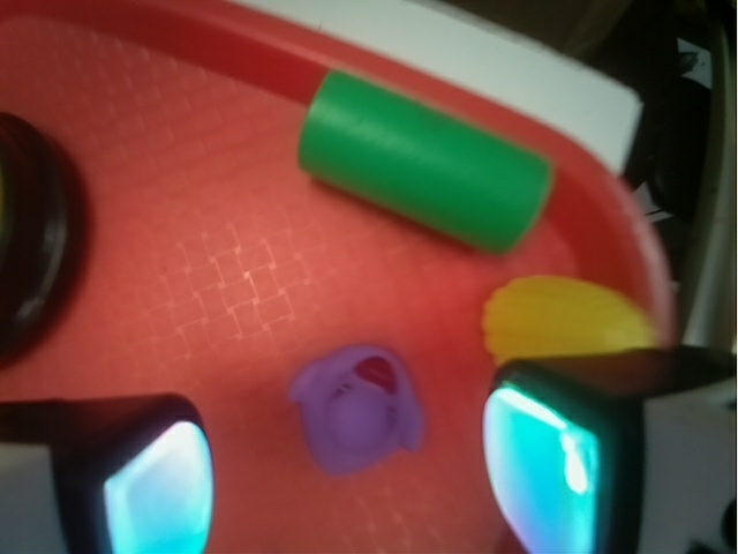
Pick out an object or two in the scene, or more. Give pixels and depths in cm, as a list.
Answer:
- tiny purple rubber duck (355, 406): 8.9 cm

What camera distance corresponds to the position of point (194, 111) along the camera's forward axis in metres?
0.120

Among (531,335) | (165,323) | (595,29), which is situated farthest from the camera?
(595,29)

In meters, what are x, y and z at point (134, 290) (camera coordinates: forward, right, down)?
(0.114, -0.066, 0.002)

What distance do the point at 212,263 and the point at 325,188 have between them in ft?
0.136

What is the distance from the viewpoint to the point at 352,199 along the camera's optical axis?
0.385ft

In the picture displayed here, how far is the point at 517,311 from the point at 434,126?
0.051 meters

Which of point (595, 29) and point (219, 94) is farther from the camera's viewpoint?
point (595, 29)

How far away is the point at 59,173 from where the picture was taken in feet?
0.355

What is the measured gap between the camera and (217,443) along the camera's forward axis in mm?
110

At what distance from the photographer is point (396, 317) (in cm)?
11.3

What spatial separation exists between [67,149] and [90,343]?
0.065m

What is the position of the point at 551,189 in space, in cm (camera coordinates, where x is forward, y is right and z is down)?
(10.8, 5.9, -2.7)

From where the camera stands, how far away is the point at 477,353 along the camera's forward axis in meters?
0.112

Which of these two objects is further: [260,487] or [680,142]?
[680,142]

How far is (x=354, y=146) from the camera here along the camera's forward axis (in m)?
0.094

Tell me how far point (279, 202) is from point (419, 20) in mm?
82

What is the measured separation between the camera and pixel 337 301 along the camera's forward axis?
114mm
